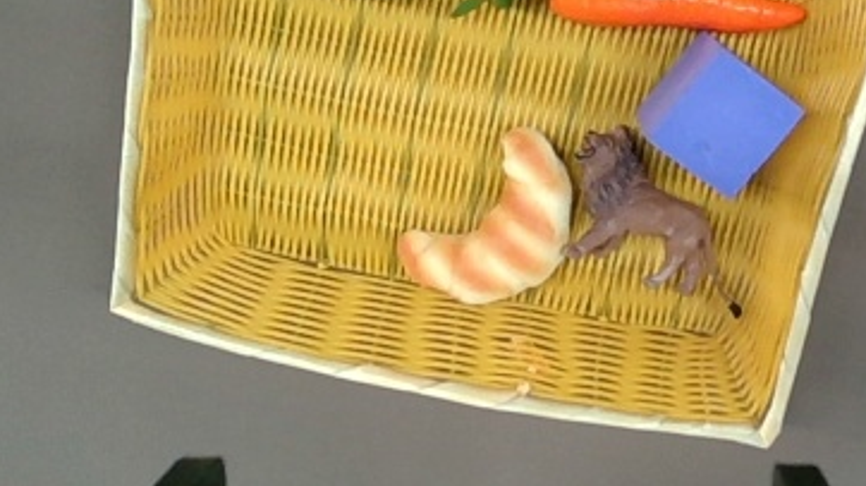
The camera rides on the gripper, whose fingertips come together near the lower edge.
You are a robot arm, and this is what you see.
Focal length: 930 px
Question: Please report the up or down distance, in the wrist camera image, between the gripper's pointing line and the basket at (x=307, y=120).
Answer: Move 0.030 m up.

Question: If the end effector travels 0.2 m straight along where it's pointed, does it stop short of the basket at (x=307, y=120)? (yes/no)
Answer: Yes.

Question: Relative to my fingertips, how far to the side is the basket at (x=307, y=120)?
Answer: 0.143 m left to line up with the basket at (x=307, y=120).

